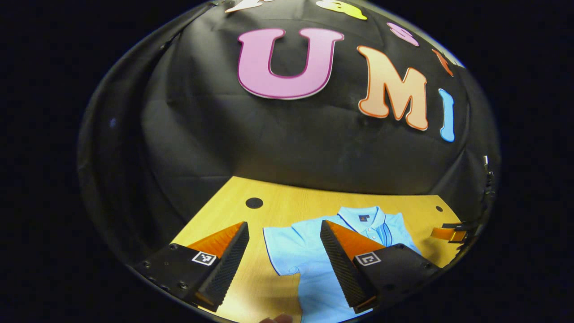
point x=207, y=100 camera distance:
14.5 inches
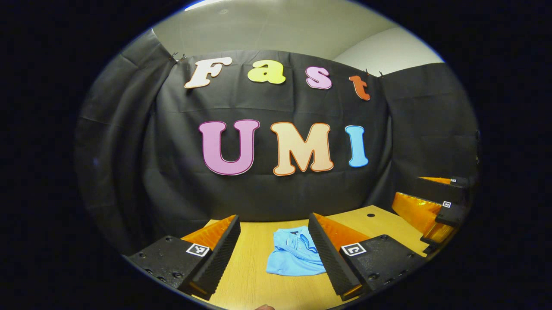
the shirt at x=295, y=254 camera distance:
15.4 inches
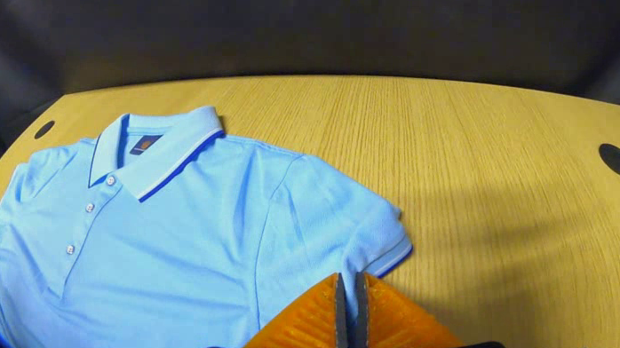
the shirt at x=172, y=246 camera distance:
7.1 inches
